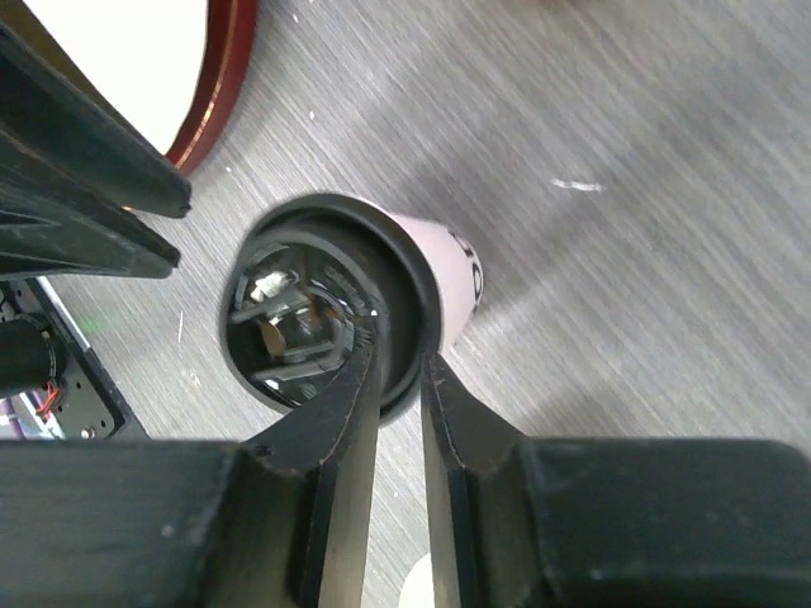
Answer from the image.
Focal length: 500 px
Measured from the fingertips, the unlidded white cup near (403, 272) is 1.2 inches away.
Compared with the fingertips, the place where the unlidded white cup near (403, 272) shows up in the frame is higher.
